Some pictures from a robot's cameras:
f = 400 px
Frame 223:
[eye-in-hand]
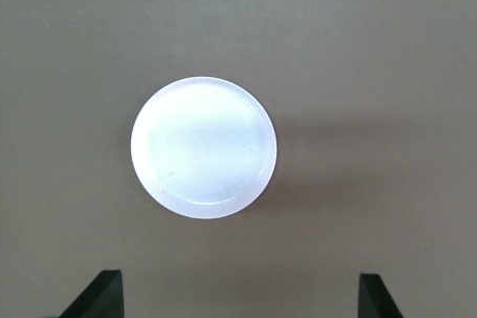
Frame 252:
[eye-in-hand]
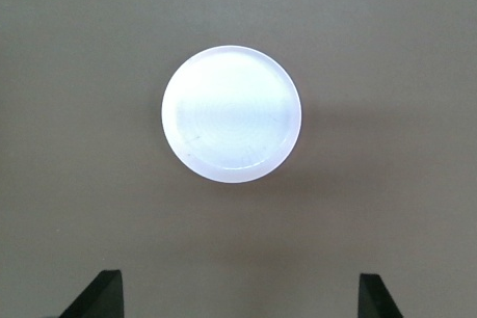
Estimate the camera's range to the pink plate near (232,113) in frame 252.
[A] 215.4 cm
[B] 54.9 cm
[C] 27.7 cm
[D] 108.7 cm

[B] 54.9 cm

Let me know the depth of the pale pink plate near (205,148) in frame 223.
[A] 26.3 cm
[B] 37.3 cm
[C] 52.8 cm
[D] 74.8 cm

[C] 52.8 cm

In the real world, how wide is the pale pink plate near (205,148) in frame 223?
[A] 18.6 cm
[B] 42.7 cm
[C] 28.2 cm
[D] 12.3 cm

[A] 18.6 cm

